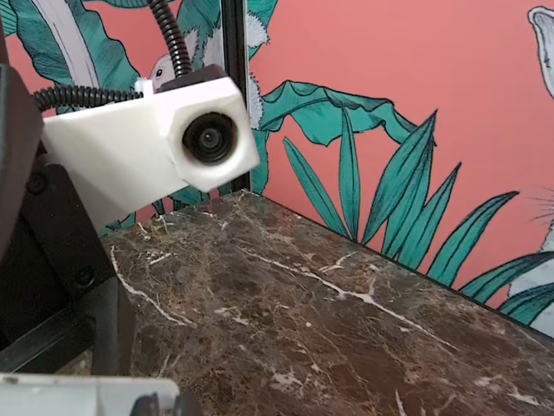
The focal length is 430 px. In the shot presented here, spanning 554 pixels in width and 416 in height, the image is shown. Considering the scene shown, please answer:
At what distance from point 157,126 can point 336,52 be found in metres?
0.548

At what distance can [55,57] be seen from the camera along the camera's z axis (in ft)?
1.969

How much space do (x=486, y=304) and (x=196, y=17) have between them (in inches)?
23.17

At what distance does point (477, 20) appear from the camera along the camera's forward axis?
517mm

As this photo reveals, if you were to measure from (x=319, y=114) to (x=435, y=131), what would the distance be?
186 millimetres

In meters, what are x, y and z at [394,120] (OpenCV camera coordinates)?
(0.144, -0.110, 0.620)

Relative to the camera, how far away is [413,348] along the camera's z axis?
48.9 cm

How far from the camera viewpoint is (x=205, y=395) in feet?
1.350

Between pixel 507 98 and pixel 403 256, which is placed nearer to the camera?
pixel 507 98

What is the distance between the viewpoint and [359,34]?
0.622m

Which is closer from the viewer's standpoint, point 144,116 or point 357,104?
point 144,116

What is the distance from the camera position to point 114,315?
0.143 m

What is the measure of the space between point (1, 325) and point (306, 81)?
2.083 ft

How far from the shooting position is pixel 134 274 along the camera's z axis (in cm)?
58.2

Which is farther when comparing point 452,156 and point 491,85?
point 452,156

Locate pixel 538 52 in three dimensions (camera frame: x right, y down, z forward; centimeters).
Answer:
(24.1, -14.4, 48.9)

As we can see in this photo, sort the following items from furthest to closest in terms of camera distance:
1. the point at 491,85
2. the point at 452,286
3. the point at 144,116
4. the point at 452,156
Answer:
the point at 452,286 > the point at 452,156 > the point at 491,85 > the point at 144,116

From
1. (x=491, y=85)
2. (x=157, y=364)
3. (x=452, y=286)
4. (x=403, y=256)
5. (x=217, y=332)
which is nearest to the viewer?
(x=157, y=364)

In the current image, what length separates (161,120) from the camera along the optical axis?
15.7cm

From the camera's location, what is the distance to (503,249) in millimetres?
567

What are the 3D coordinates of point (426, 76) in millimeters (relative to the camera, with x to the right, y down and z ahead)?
(169, -150, 574)

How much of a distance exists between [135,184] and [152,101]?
32 millimetres

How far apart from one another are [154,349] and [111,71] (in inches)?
17.31
